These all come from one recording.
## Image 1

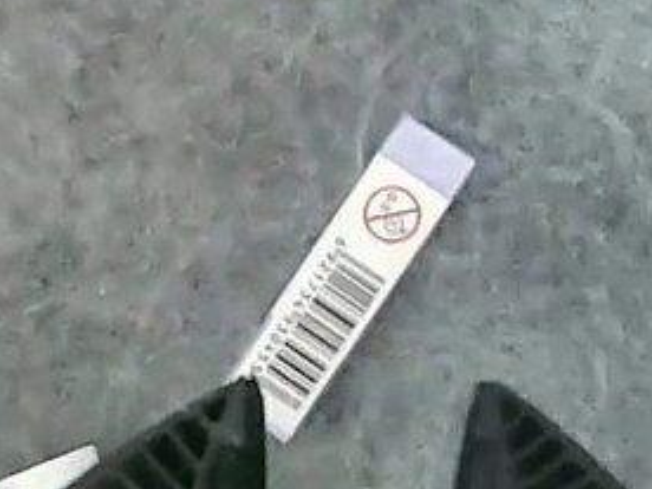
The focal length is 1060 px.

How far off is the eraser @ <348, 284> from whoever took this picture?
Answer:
8.0in.
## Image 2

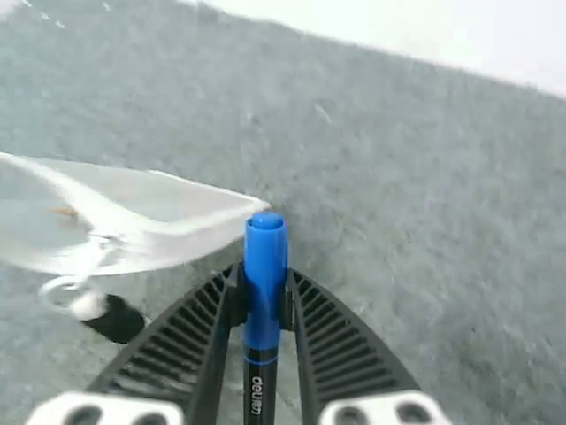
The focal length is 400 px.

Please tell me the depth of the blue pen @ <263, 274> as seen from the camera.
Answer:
4.9in.
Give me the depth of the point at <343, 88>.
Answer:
17.2in.
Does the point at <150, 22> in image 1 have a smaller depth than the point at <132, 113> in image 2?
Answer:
Yes.
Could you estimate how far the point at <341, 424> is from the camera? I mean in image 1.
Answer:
7.9in.
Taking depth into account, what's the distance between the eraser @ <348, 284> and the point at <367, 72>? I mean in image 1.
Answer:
1.6in.
